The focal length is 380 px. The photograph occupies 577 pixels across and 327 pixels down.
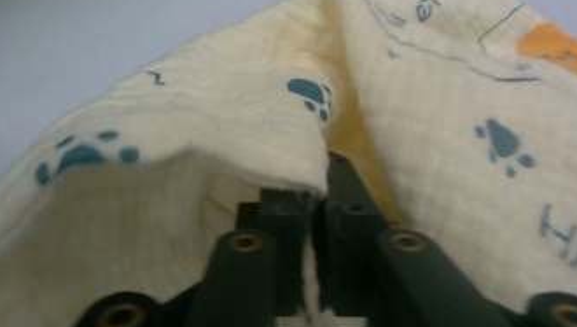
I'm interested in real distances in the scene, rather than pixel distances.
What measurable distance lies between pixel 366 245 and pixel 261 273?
0.080ft

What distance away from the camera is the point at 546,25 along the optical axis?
0.173 meters

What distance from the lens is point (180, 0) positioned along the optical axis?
0.609 ft

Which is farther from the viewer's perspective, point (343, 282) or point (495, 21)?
point (495, 21)

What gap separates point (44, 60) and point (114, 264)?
10.9 centimetres

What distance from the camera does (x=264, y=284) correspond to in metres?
0.062

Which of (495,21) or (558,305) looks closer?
(558,305)

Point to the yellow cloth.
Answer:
[249, 133]

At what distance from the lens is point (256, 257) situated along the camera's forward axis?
6.8 centimetres

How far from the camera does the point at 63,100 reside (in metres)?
0.159

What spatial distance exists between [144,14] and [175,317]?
164 mm

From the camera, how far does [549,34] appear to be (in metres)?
0.172

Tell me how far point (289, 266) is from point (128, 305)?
3.2 cm

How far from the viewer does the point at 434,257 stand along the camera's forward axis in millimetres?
69

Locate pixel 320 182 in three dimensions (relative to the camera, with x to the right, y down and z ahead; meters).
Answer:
(0.008, 0.005, 0.091)

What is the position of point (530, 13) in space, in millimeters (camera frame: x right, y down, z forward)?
(108, -68, 174)

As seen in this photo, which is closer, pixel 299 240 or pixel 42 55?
pixel 299 240

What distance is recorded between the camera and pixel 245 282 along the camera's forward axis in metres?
0.062
